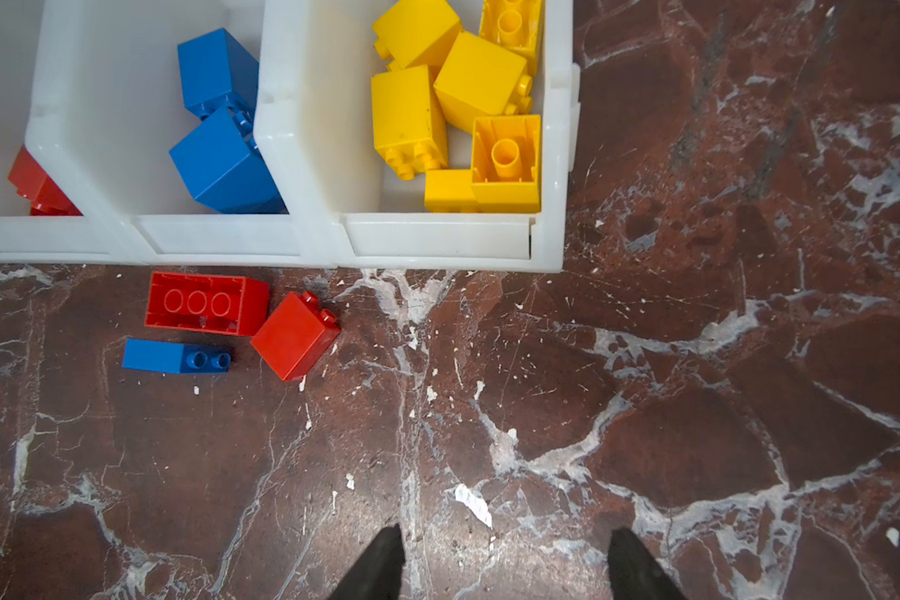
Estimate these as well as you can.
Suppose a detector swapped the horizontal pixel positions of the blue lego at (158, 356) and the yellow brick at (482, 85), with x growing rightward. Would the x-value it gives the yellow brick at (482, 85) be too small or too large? too small
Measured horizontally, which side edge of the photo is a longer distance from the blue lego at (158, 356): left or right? right
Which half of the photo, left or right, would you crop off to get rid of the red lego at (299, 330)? left
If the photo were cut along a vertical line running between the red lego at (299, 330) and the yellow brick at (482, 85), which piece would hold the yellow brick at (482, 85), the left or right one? right
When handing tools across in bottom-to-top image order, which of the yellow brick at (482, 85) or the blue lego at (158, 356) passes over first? the blue lego
